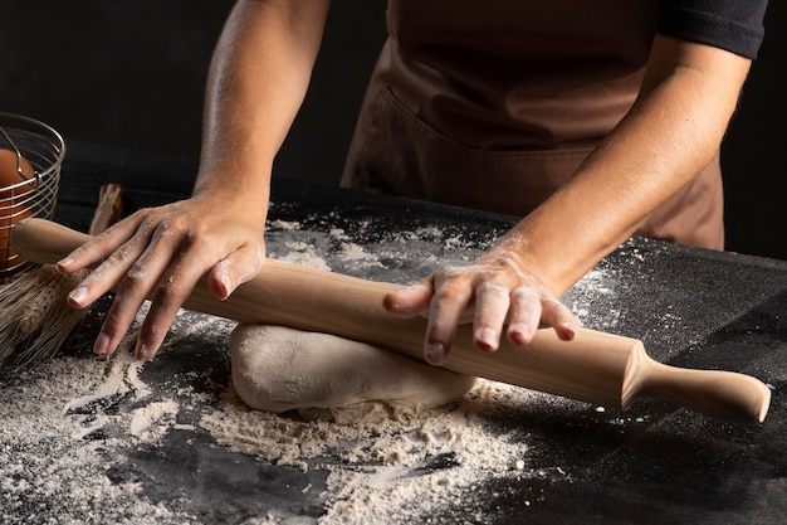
What's the depth of the rolling pin handle near 707,392 in this frame?
[a] 587 millimeters
[b] 860 millimeters
b
How far is the dough from where the picture was taken?
[a] 893 millimeters
[b] 1296 millimeters
a
What depth does the camera see the wooden rolling pin at?
[a] 201 millimeters
[b] 910 millimeters
[c] 427 millimeters
[d] 94 millimeters
b
Work out how far the dough near 331,373 is from the rolling pin handle near 707,392.
[a] 203 millimeters
[b] 452 millimeters
[c] 303 millimeters
[d] 675 millimeters
a
What's the as-the-crow-flies distance from the spot at pixel 401,412 to the wooden rolling pin near 376,326?
[a] 89 millimeters
[b] 50 millimeters
b
